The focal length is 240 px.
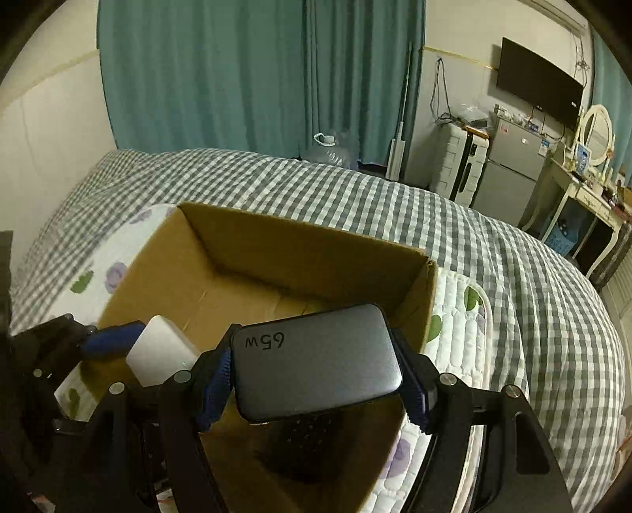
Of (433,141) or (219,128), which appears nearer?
(219,128)

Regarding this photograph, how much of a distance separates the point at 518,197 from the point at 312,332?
1775 mm

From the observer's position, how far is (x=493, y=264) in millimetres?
260

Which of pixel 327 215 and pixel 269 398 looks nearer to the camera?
pixel 269 398

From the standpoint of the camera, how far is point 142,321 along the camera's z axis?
0.180 m

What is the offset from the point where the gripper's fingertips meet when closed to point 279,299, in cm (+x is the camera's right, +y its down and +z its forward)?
(-3.9, 0.0, 12.4)

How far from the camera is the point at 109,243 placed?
28.4cm

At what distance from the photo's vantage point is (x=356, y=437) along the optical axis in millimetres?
142

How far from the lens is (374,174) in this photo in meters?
1.948

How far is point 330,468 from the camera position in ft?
0.477

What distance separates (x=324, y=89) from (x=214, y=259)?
6.567 ft

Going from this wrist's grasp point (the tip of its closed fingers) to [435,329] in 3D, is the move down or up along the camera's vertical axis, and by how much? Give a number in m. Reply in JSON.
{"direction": "down", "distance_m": 0.028}

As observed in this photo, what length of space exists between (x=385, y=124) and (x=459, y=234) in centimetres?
179.1

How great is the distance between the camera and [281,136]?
64.85 inches

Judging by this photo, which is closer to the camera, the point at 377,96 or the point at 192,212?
the point at 192,212

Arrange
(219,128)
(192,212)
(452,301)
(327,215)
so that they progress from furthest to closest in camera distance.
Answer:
(219,128)
(327,215)
(452,301)
(192,212)

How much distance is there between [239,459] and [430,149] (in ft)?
6.702

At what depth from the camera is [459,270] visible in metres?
0.260

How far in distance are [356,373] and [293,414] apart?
0.027 m

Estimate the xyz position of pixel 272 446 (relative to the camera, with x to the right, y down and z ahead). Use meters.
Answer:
(-0.036, 0.154, 0.163)

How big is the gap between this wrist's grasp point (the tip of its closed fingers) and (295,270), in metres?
0.095

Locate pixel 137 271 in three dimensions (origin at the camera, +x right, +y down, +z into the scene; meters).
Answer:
(-0.151, 0.005, 0.167)

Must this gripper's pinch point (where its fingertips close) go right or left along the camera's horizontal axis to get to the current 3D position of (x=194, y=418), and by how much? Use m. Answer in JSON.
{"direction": "left", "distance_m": 0.038}

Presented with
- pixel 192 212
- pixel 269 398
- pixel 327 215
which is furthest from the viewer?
pixel 327 215

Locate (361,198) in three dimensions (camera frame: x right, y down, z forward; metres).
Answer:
(0.068, -0.098, 0.347)

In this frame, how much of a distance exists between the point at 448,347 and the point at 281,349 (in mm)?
192

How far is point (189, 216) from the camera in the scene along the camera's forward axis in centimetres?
20.4
